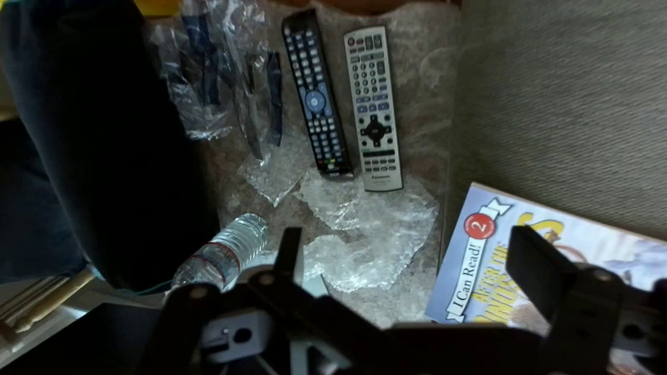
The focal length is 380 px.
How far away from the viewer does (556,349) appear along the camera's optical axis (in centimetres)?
7.7

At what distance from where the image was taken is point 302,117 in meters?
0.519

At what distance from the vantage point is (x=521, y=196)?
1.044 feet

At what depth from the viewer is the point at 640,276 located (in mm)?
301

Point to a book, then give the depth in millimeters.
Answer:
(485, 260), 341 millimeters

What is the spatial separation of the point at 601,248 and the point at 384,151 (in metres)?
0.243

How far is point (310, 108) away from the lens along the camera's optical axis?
478mm

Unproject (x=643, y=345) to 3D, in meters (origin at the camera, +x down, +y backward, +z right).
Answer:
(0.046, -0.113, 0.090)

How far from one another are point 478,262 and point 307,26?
0.320 meters

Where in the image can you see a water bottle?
(223, 253)

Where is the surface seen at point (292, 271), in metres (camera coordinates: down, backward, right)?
(0.027, -0.127, -0.015)

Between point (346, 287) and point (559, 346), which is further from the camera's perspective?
point (346, 287)

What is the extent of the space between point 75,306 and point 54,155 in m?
0.717

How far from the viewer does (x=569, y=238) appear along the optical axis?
1.014 feet

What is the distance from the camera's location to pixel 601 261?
308mm

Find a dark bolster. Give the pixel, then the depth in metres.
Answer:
(110,155), 0.485 metres

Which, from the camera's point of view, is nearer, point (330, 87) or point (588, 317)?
point (588, 317)

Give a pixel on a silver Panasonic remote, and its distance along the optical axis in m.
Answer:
[373,111], 0.459 m

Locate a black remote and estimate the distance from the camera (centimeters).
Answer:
(314, 101), 47.3 centimeters

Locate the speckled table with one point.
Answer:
[425,140]

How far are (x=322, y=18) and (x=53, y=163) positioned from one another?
383mm

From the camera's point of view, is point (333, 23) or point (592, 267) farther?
point (333, 23)

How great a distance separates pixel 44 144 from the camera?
18.52 inches
